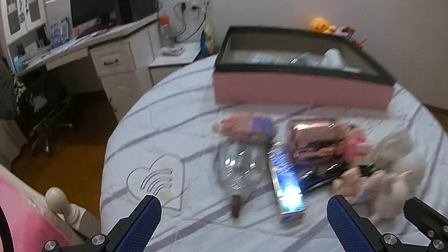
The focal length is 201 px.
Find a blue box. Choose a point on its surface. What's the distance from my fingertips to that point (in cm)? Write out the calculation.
Where the fingertips would meet: pixel (241, 191), depth: about 13.1 cm
Blue box: pixel (286, 184), depth: about 16.0 cm
Forward = object depth - fingertip depth = 16.0 - 13.1 = 2.9 cm
Right of the fingertips: about 3.7 cm
Down from the fingertips: about 0.3 cm
Straight-line distance = sqrt(forward^2 + right^2 + down^2) = sqrt(2.9^2 + 3.7^2 + 0.3^2) = 4.7 cm
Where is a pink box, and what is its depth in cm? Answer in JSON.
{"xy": [299, 89], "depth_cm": 25.4}
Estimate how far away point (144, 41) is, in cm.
100.1
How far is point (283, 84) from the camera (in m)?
0.25
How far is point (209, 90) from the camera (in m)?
0.29
